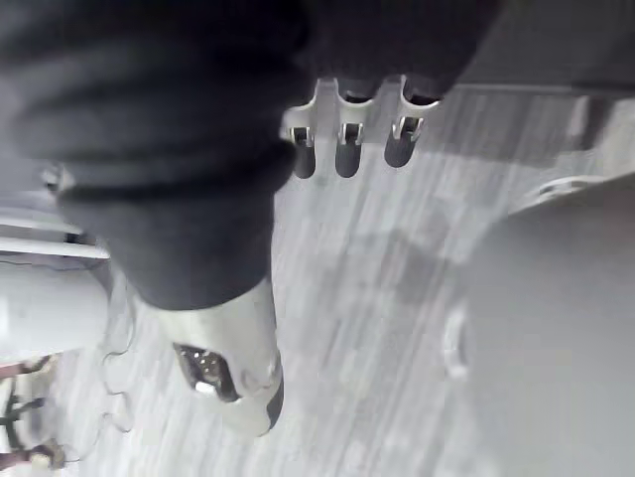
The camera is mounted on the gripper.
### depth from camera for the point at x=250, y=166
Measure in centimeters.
Approximately 5.2 cm

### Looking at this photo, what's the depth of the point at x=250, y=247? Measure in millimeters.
Approximately 61 mm

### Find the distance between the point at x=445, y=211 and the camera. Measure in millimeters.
Approximately 706 mm

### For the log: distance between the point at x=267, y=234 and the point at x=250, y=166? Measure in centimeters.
Approximately 1.7 cm

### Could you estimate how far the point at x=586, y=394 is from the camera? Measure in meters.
Approximately 0.173 m

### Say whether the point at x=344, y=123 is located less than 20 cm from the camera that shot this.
Yes

